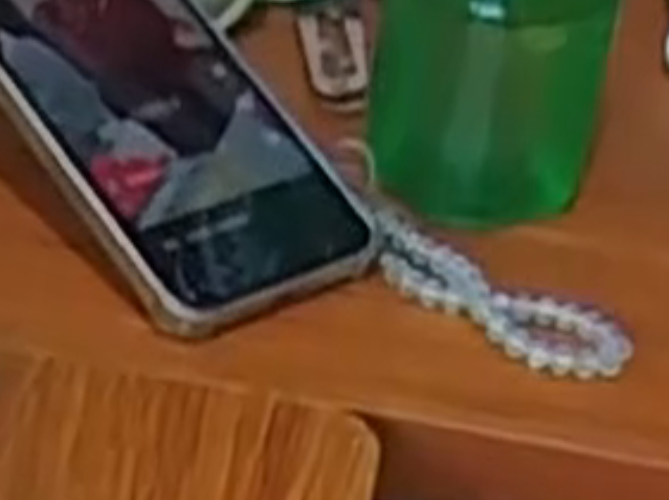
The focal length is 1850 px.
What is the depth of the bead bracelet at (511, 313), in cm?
54.4
